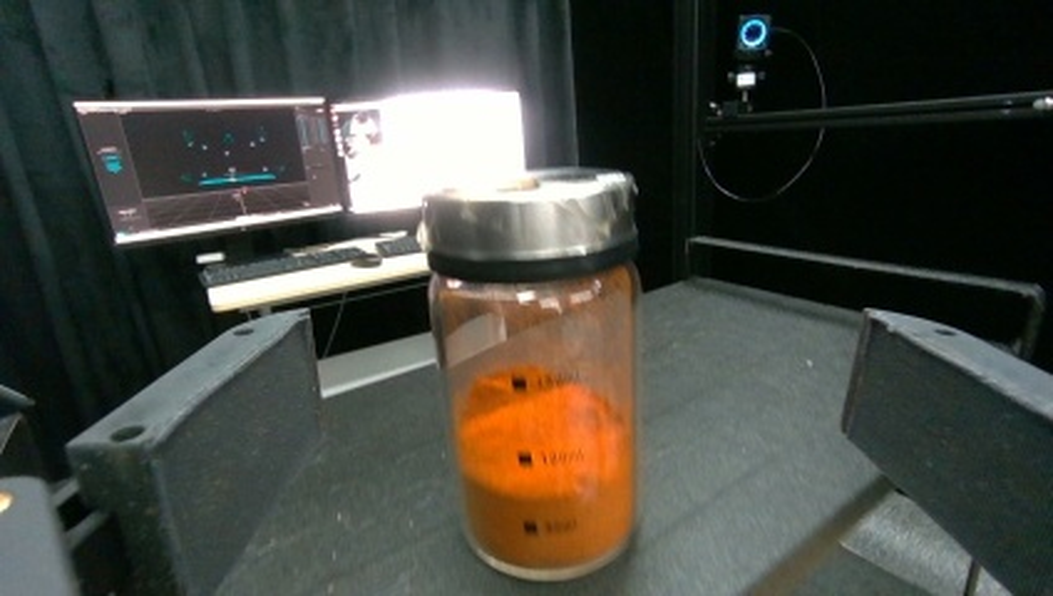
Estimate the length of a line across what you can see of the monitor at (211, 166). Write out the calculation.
Physical span ~ 37.3 cm
Edge pixels: (203, 101), (220, 231)
Span in pixels = sqrt((220 - 203)**2 + (231 - 101)**2) = 131 px
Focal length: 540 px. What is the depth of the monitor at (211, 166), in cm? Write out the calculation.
Distance from the camera = focal length * physical span / span in pixels = 540 * 37.3 / 131 = 153.8 cm
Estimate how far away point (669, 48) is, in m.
1.322
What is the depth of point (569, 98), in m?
2.315
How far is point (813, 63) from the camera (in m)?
1.194
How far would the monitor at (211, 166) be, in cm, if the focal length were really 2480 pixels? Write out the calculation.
Distance from the camera = focal length * physical span / span in pixels = 2480 * 37.3 / 131 = 706.1 cm
